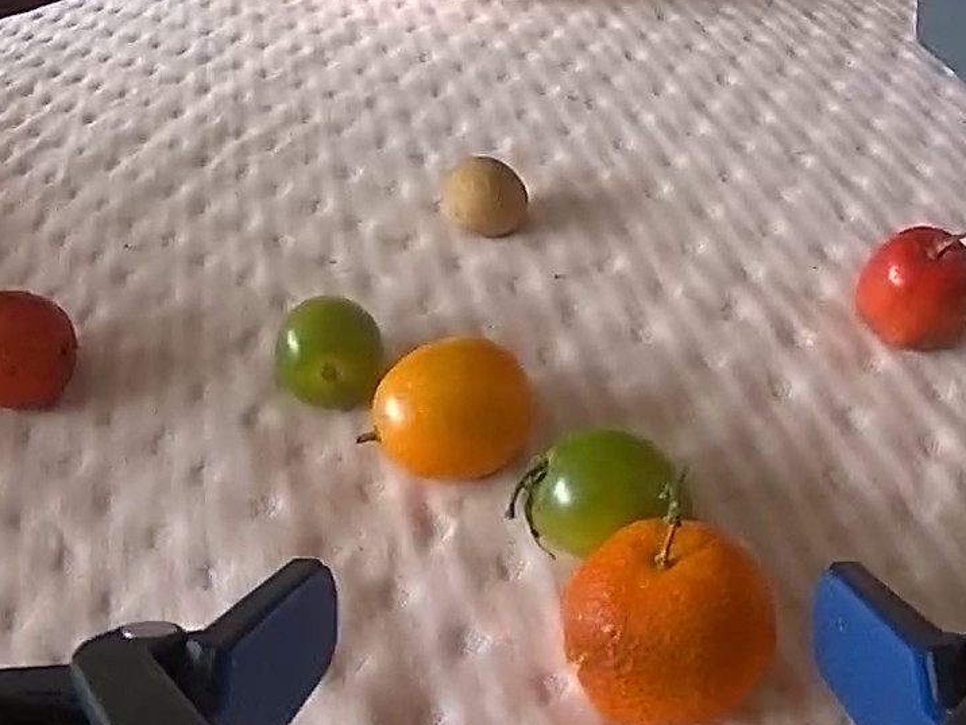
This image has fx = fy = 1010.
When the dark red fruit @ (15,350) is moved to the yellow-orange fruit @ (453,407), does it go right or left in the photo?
Right

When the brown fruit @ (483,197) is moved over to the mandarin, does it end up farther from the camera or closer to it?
Closer

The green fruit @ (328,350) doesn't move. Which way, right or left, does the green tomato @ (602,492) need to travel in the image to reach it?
Left

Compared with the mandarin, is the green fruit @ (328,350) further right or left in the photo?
Left

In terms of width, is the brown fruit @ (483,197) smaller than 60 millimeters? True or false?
True

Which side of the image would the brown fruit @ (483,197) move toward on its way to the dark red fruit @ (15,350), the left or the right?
Left

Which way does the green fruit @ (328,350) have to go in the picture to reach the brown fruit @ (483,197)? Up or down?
Up

